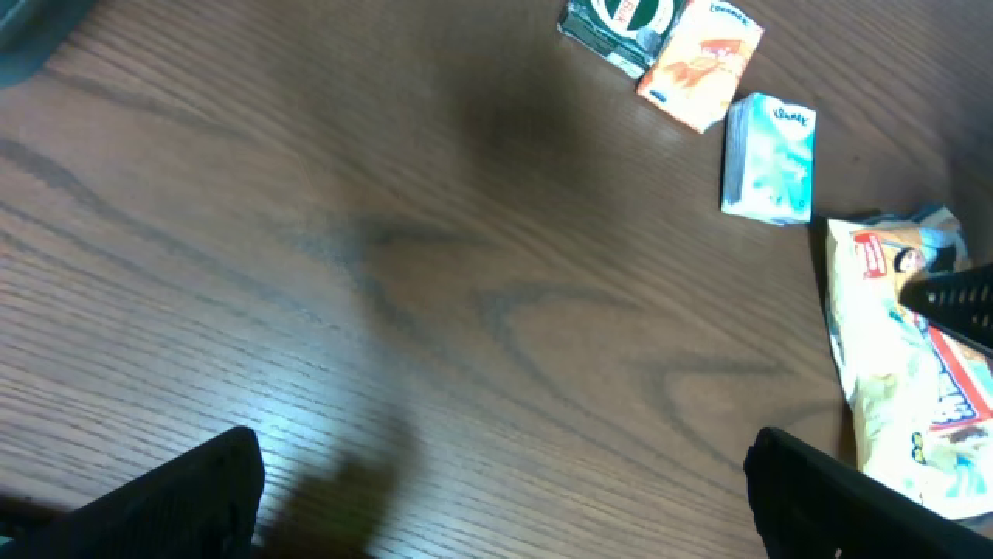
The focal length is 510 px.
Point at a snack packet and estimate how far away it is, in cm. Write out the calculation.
Pixel: (691, 79)
Opposite edges: (668, 41), (738, 81)
Size in the image = sqrt((738 - 668)^2 + (81 - 41)^2) = 81 px
Real size ≈ 5.1 cm
Distance from the camera = focal length * real size / size in the image = 510 * 5.1 / 81 = 32.1 cm
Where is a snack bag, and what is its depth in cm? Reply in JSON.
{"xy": [916, 378], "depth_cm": 33.4}
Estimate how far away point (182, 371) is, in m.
0.244
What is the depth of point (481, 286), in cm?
28.5
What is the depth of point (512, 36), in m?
0.299
